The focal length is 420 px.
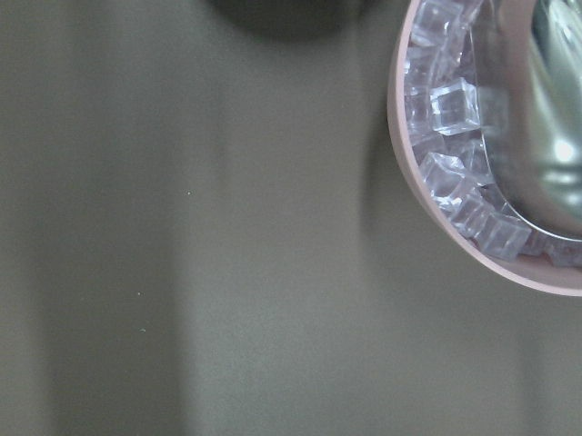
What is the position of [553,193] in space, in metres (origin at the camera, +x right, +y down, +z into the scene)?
(0.130, -0.012, 0.208)

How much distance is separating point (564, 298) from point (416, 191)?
0.189m

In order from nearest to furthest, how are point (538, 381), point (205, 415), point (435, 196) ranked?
point (435, 196) < point (205, 415) < point (538, 381)

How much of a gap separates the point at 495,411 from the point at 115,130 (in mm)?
338

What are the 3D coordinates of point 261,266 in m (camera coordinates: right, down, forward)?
(-0.021, 0.034, 0.288)

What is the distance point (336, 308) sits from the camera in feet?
0.971

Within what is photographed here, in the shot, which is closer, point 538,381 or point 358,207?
point 358,207

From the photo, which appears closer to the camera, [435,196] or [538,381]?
[435,196]

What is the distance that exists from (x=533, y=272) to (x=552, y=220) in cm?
2.9

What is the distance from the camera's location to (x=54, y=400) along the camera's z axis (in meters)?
0.284

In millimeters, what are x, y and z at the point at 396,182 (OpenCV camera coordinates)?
(73, -24, 291)

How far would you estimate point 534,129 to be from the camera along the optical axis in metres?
0.212

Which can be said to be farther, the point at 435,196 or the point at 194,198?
the point at 194,198

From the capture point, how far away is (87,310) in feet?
0.920

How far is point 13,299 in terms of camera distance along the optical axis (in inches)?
10.84

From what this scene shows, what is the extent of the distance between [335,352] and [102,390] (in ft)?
0.532

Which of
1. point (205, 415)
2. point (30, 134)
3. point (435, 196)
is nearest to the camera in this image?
point (435, 196)

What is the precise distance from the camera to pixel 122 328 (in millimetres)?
284

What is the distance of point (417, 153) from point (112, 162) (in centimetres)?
19.0

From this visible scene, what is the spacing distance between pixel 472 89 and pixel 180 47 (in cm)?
17.9

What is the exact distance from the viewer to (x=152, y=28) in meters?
0.268

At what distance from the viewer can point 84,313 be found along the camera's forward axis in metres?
0.280

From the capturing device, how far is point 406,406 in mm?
308
